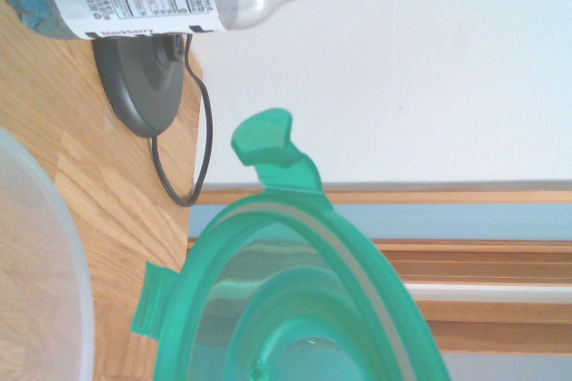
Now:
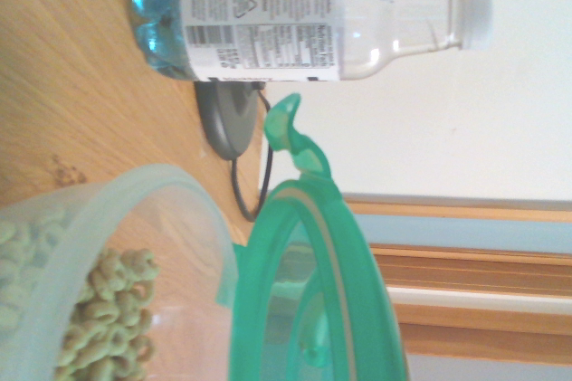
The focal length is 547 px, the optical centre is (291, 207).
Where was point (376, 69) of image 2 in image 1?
[264, 14]
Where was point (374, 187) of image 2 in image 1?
[329, 174]
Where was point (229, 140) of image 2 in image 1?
[141, 114]
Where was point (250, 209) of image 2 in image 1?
[182, 193]
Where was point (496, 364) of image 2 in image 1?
[475, 355]
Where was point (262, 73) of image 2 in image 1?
[139, 24]
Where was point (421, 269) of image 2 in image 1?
[395, 262]
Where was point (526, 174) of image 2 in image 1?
[479, 153]
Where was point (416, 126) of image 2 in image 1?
[361, 105]
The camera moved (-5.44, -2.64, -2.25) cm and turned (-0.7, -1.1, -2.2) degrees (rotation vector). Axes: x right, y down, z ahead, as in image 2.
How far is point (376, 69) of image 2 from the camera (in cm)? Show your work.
Same point in image 1: (264, 14)
Lens distortion: small
With the camera's turn undone = (264, 14) rotated by (0.7, 1.1, 2.2) degrees = (282, 6)
Parallax in x = 282 - 376 = -94 px
Pixels from centre = 282 - 291 = -9 px
Depth = (focal length · move right - pixels from centre · move ahead) / parallax = (547 · (-5.44) - (-9) · (-2.25)) / (-94) = (-2975.68 - 20.25) / (-94) = -2995.93 / (-94) = 31.9 cm
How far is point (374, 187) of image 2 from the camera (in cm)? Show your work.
Same point in image 1: (329, 174)
Lens distortion: small
With the camera's turn undone = (329, 174) rotated by (0.7, 1.1, 2.2) degrees = (341, 169)
Parallax in x = 341 - 374 = -33 px
Pixels from centre = 341 - 291 = 50 px
Depth = (focal length · move right - pixels from centre · move ahead) / parallax = (547 · (-5.44) - 50 · (-2.25)) / (-33) = (-2975.68 - (-112.5)) / (-33) = -2863.18 / (-33) = 86.8 cm
